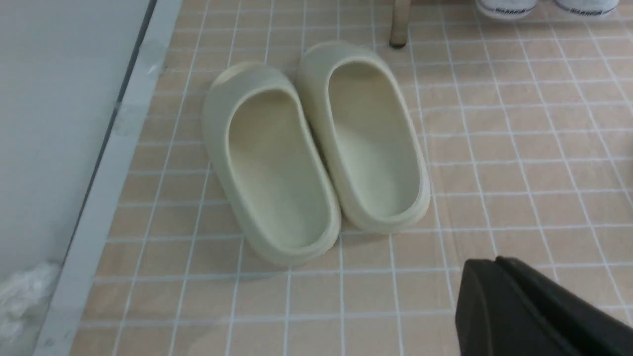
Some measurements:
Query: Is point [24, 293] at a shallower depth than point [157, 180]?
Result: Yes.
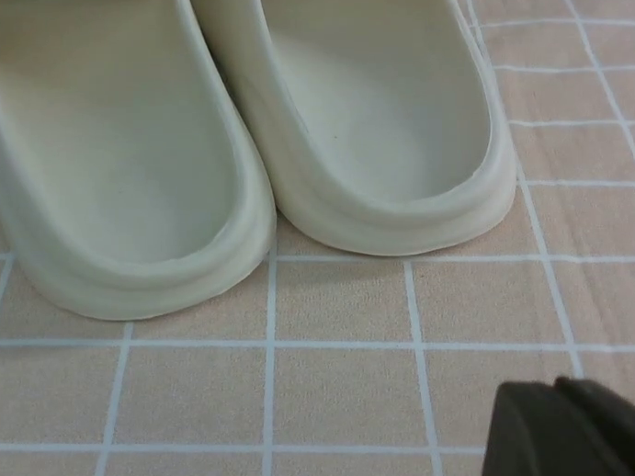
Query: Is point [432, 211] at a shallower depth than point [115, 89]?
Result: Yes.
